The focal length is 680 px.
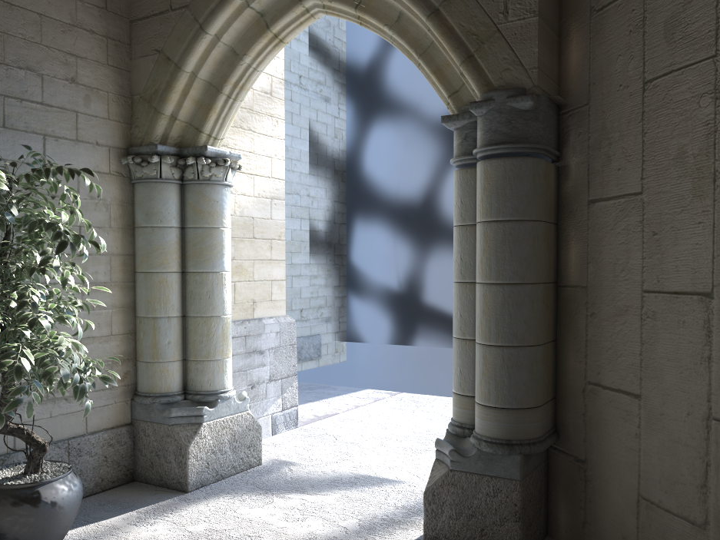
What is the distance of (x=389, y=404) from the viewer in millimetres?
5553

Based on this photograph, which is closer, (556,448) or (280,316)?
(556,448)

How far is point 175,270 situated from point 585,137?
2094 mm

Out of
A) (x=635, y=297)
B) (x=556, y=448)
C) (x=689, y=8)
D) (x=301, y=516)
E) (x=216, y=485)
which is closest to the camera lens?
(x=689, y=8)

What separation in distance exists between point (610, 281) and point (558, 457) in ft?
2.59

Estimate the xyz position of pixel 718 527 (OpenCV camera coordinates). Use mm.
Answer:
(1013, 728, 1887)

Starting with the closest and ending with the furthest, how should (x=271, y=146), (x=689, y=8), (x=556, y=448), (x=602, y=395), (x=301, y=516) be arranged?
(x=689, y=8), (x=602, y=395), (x=556, y=448), (x=301, y=516), (x=271, y=146)

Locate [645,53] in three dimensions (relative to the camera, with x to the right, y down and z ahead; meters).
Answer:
(0.92, -0.70, 2.23)

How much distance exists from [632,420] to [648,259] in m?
0.55

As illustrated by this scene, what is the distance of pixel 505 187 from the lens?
8.23 ft

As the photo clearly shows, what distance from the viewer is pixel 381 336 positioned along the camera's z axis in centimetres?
495

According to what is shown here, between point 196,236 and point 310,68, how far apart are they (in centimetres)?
225

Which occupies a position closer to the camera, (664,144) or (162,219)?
(664,144)

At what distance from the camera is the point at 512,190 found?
2.50 m

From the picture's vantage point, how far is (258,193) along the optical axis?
445cm

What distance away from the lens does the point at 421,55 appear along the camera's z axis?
9.46ft

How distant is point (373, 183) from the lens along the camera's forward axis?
196 inches

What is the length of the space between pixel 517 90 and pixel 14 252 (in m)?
1.98

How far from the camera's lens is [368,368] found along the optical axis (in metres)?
9.91

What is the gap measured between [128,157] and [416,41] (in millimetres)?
1542

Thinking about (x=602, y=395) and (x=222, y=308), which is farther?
(x=222, y=308)

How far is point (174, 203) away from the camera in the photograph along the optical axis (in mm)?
3515

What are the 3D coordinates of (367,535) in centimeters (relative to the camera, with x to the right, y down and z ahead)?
(3, 111, 279)
